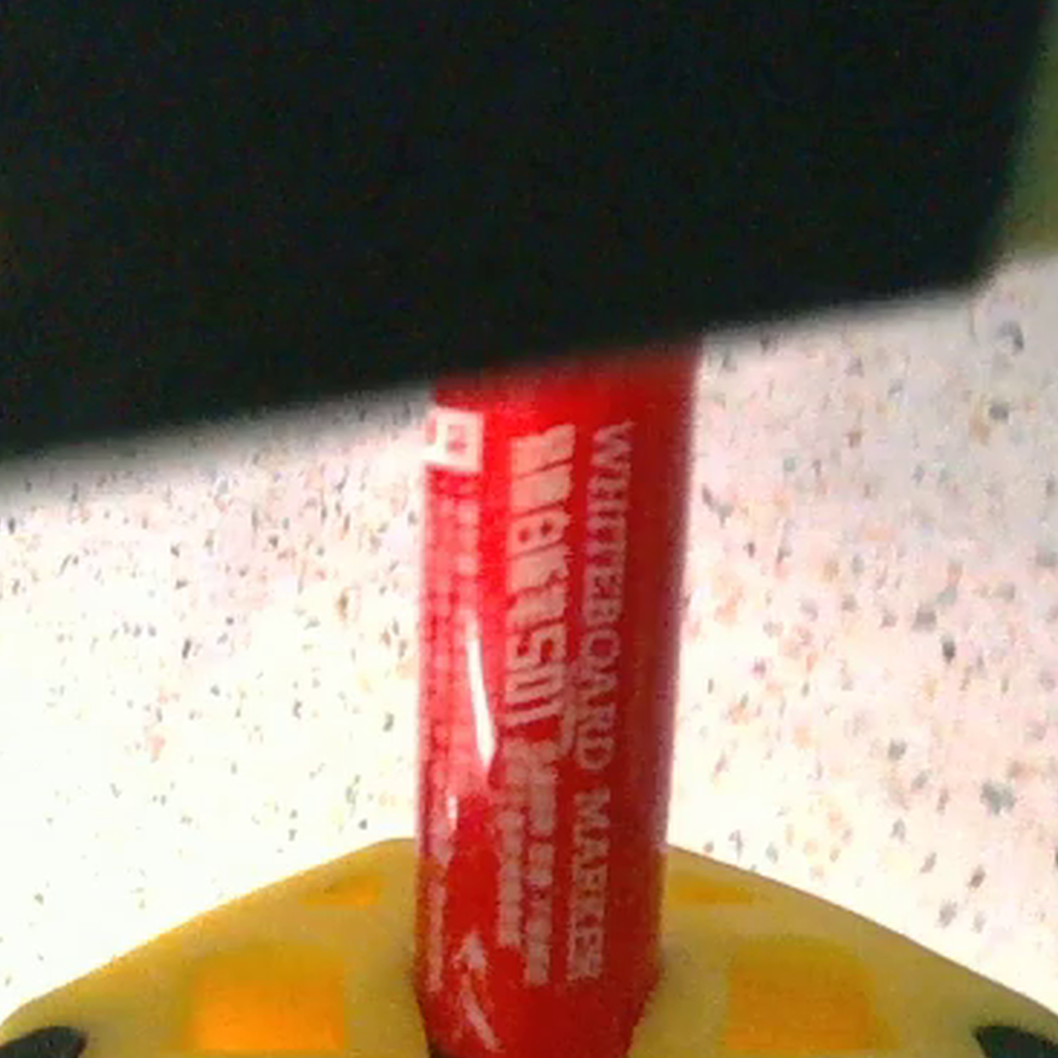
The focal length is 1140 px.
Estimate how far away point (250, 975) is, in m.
0.07
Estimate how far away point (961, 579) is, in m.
0.16
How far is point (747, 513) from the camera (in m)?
0.18
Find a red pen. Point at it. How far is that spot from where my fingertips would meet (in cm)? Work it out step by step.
Where the fingertips would meet: at (526, 903), depth ≈ 9.3 cm
Red pen: at (556, 674), depth ≈ 5.7 cm
Ahead = object depth - fingertip depth = 5.7 - 9.3 = -3.6 cm
Right of the fingertips ≈ 0.1 cm
Down from the fingertips ≈ -2.5 cm
Straight-line distance = sqrt(ahead^2 + right^2 + down^2) = sqrt((-3.6)^2 + 0.1^2 + (-2.5)^2) = 4.4 cm
